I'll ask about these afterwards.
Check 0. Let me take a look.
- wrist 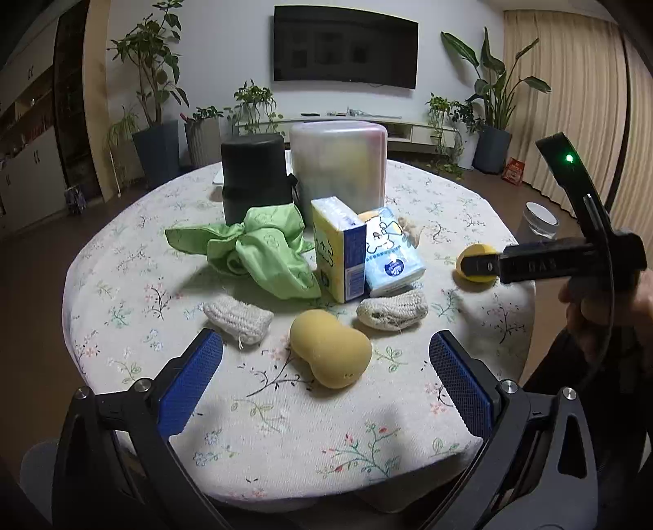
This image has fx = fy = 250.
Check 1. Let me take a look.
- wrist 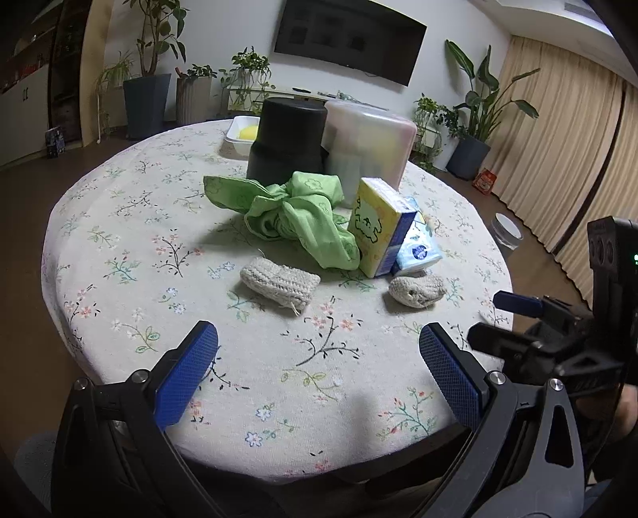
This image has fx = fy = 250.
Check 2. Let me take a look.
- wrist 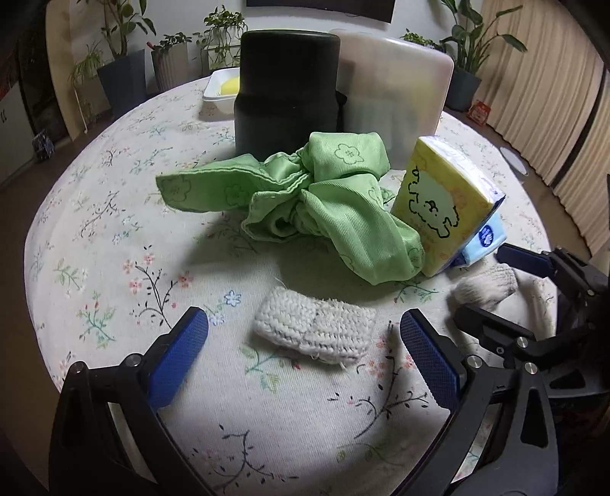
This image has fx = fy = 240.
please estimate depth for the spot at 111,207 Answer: Its depth is about 0.151 m.
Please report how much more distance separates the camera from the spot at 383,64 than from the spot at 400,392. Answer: The gap is 0.032 m.
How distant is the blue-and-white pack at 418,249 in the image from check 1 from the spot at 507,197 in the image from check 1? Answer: It comes to 3.061 m.
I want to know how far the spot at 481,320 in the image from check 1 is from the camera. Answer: I'd say 0.205 m.
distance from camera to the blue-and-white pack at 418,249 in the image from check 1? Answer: 0.216 m or so.
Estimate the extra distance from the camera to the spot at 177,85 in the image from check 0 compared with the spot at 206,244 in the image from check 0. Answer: Roughly 1.266 m farther from the camera.
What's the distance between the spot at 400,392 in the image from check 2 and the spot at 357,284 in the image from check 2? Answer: My estimate is 0.066 m.
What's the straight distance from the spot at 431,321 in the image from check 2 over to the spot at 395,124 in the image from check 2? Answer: Best guess: 0.154 m.
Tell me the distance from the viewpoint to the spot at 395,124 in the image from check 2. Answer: 0.169 m from the camera.
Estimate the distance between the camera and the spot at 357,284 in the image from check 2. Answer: The spot at 357,284 in the image from check 2 sits about 0.132 m away.
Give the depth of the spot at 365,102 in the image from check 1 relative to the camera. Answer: Roughly 2.028 m from the viewpoint.
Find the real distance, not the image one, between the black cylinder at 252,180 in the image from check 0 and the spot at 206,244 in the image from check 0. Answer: Just about 0.084 m.
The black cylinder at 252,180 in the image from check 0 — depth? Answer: 0.236 m, roughly.
